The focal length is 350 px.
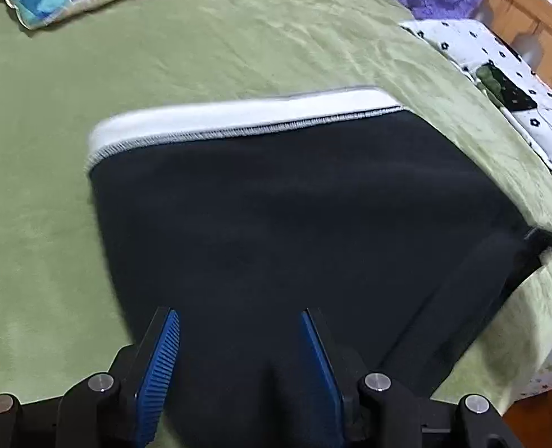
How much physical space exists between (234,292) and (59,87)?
1.055ft

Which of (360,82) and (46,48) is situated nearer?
(46,48)

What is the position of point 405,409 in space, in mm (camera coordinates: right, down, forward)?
(31, 42, 67)

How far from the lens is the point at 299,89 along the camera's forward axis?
43.9 centimetres

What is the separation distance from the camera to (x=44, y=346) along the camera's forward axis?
172mm

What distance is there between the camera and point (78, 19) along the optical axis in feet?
1.386

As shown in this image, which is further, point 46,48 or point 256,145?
point 46,48

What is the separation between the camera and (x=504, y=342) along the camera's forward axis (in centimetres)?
29.1

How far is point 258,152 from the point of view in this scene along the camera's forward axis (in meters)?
0.256

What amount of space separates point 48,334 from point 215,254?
123 mm

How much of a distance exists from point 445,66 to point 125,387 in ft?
3.217

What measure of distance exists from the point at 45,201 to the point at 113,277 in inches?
4.06

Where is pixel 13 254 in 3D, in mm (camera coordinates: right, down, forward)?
(-189, 22, 198)

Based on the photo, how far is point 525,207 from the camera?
0.460m

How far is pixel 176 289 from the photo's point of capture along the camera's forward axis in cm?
18.8

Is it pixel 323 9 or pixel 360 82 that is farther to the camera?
pixel 323 9

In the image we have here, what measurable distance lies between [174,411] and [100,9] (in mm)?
613

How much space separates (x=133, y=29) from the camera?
434mm

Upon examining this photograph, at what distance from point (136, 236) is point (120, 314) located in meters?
0.054

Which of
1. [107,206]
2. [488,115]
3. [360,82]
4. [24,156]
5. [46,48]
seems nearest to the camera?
[107,206]

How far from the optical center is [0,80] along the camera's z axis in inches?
11.80

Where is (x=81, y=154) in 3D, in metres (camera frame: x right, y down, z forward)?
(-0.174, -0.064, 0.272)

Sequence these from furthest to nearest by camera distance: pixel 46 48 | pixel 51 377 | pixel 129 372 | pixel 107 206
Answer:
1. pixel 46 48
2. pixel 107 206
3. pixel 51 377
4. pixel 129 372
